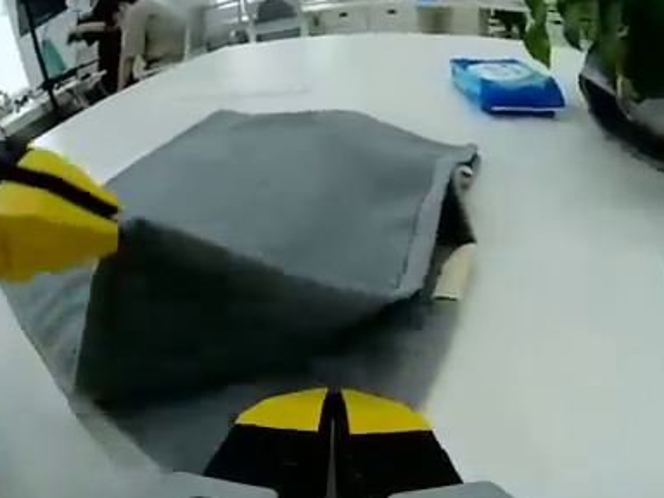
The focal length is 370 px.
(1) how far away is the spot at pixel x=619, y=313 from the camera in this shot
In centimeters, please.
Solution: 15.3 centimeters.
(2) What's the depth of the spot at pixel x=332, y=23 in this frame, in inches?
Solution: 96.7 inches.
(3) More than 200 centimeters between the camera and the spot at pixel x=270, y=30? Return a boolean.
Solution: True
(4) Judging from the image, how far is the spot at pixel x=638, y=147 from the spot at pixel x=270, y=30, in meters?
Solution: 2.845 meters.
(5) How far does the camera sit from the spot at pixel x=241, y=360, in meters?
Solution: 0.157 meters.
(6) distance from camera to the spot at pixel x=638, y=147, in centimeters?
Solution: 27.6 centimeters.
